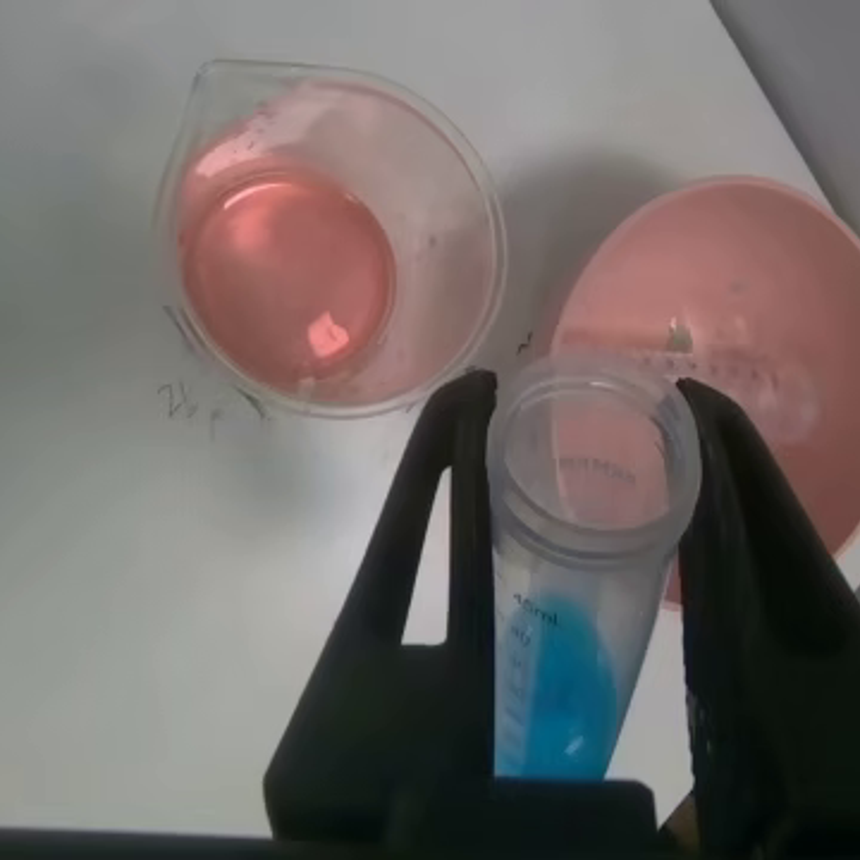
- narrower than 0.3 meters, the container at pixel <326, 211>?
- yes
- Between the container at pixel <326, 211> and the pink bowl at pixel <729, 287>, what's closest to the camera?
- I'd say the container.
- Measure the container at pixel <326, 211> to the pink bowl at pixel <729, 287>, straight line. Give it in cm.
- The distance is about 15.9 centimeters.
